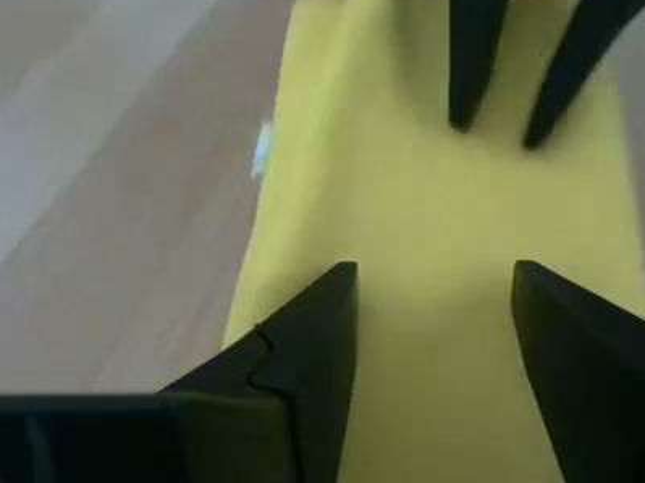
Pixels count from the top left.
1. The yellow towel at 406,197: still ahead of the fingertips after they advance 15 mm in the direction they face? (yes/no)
Yes
